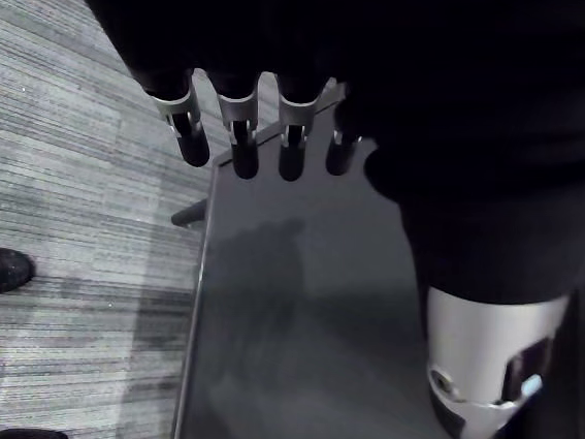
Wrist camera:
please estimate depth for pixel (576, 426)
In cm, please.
12 cm, roughly.

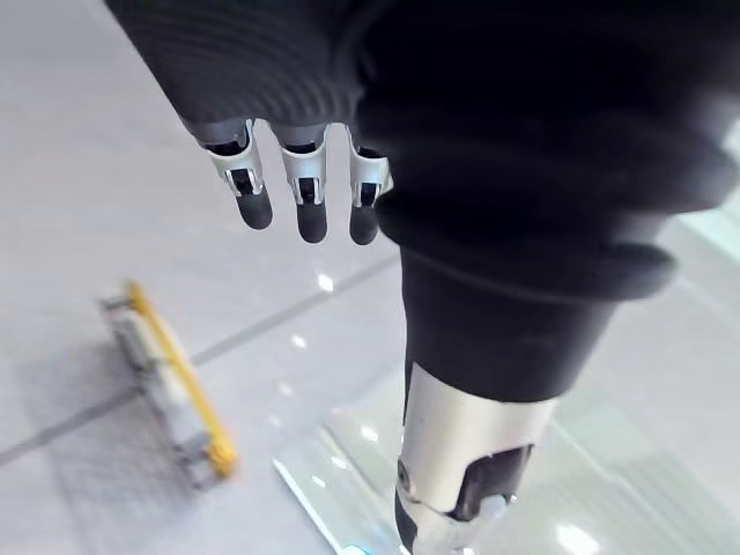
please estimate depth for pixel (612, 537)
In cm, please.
52 cm, roughly.

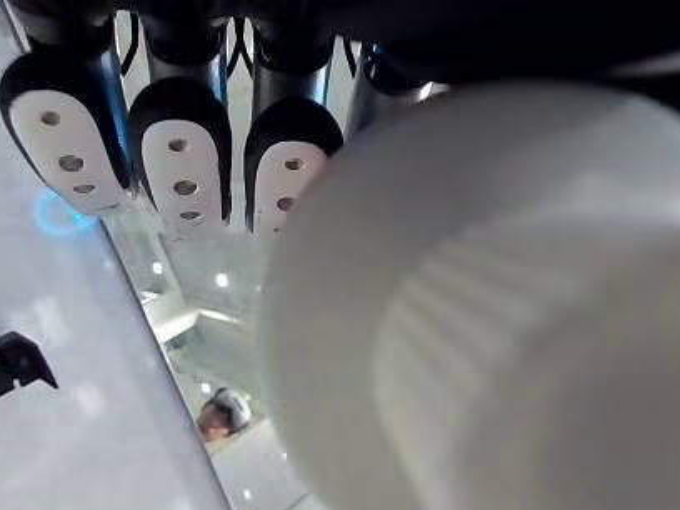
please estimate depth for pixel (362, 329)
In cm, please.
7 cm, roughly.

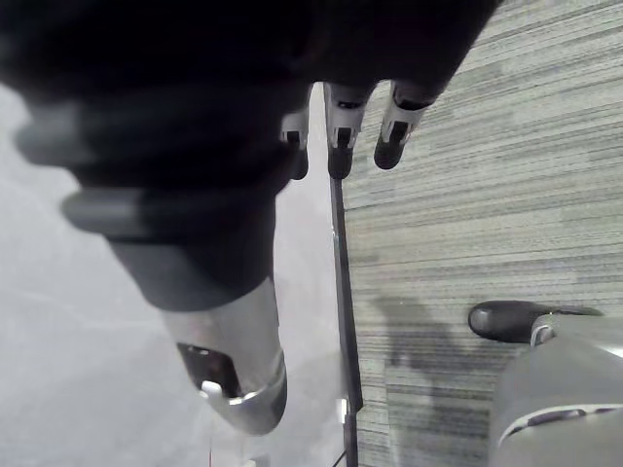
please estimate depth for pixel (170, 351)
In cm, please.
25 cm, roughly.

